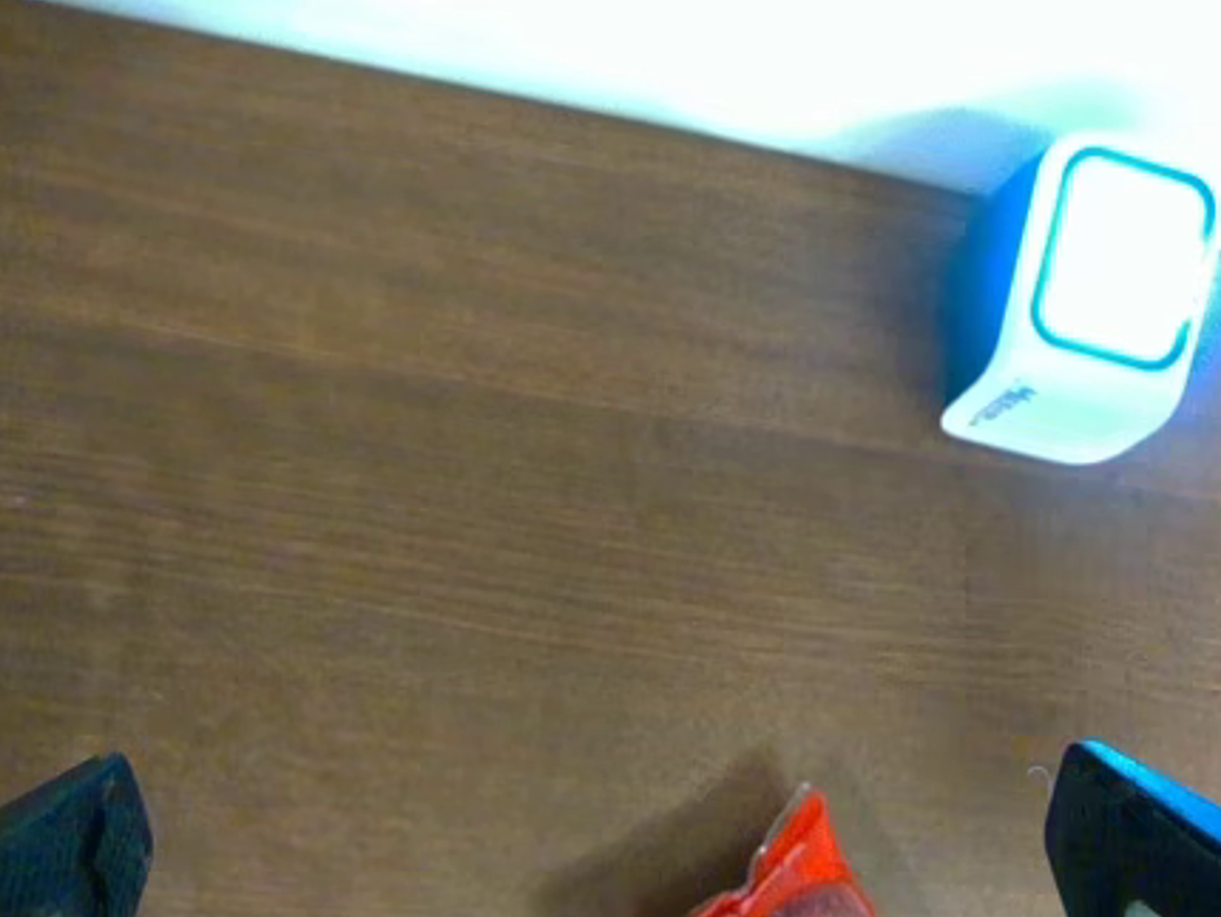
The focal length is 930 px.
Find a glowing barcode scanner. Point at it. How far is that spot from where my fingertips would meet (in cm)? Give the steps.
Where the fingertips would meet: pixel (597, 802), depth ≈ 9.5 cm
Glowing barcode scanner: pixel (1091, 251), depth ≈ 38.8 cm
Ahead = object depth - fingertip depth = 38.8 - 9.5 = 29.3 cm
Right of the fingertips ≈ 20.6 cm
Down from the fingertips ≈ -12.9 cm
Straight-line distance = sqrt(ahead^2 + right^2 + down^2) = sqrt(29.3^2 + 20.6^2 + (-12.9)^2) = 38.1 cm
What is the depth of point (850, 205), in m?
0.465
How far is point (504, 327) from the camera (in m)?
0.411
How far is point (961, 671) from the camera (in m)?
0.409
